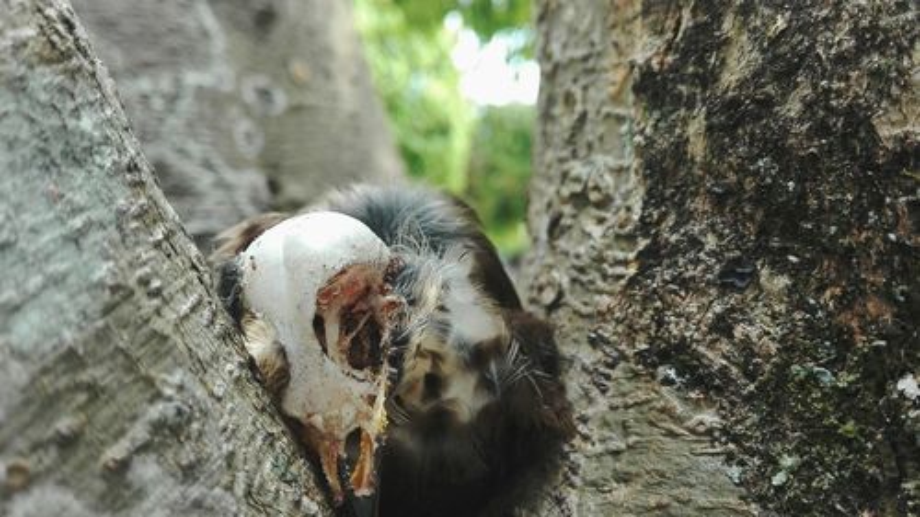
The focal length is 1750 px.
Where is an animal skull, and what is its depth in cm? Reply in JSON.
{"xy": [330, 330], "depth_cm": 18.4}
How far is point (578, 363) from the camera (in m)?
0.20
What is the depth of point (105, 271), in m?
0.17
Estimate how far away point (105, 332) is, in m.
0.17
